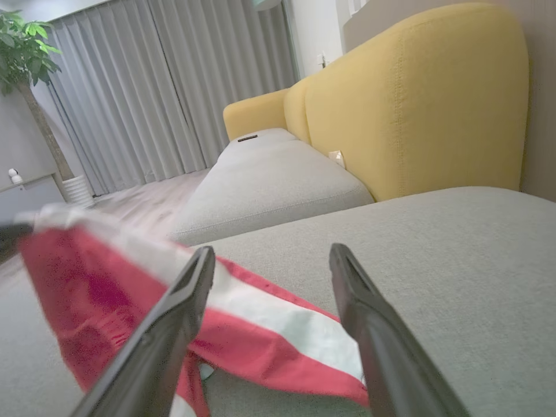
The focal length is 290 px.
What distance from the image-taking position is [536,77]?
602 millimetres

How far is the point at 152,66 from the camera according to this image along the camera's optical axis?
11.578 feet

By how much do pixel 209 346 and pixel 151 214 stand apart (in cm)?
235.9

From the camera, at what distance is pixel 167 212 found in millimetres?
2262

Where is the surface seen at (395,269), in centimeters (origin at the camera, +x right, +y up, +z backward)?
(12.6, -6.5, -30.5)

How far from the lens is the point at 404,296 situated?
26.5cm

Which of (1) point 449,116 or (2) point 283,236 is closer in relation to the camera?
(2) point 283,236

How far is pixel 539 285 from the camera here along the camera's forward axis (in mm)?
248

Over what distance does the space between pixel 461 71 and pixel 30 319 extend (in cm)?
85.0

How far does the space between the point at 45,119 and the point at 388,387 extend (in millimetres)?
4027

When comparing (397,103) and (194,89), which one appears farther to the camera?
(194,89)

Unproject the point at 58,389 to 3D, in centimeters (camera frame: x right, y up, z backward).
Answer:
(-20.7, -17.0, -24.2)

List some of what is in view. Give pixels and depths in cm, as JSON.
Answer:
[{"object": "yellow backrest", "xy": [418, 98], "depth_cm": 59.5}]

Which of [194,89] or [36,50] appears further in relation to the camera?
[194,89]

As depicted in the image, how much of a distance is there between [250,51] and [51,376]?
12.799 feet

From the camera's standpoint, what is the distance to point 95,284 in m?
0.209

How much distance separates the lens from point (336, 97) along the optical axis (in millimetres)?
996

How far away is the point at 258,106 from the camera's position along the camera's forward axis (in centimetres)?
288.1
